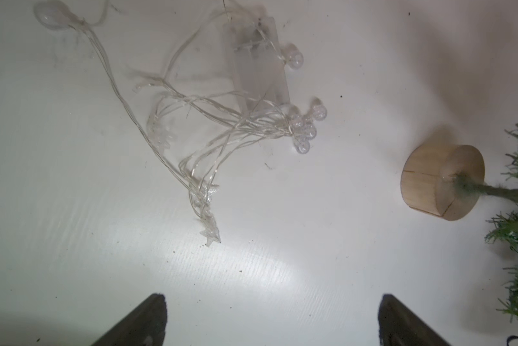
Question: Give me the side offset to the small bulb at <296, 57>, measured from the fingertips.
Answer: Right 2.5 cm.

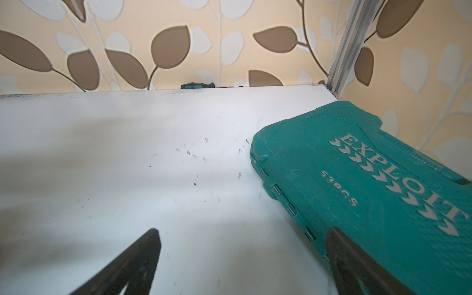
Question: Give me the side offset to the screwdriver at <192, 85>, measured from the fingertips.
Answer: Left 12.8 cm.

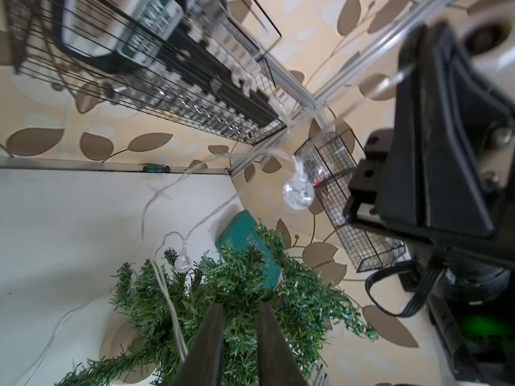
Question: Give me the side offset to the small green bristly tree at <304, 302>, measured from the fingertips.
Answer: Right 5.9 cm.

